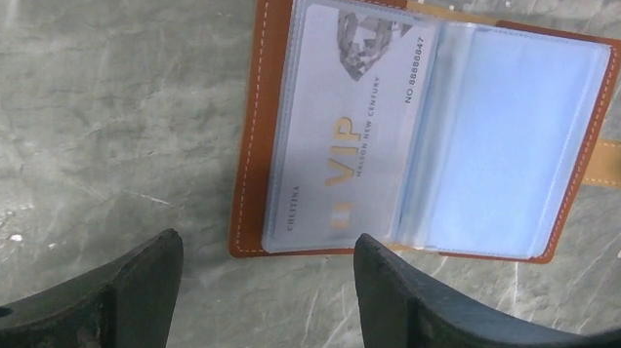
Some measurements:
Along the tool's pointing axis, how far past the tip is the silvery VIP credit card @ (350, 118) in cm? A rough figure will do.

Around 4 cm

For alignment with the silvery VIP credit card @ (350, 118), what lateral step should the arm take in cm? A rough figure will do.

Right by 3 cm

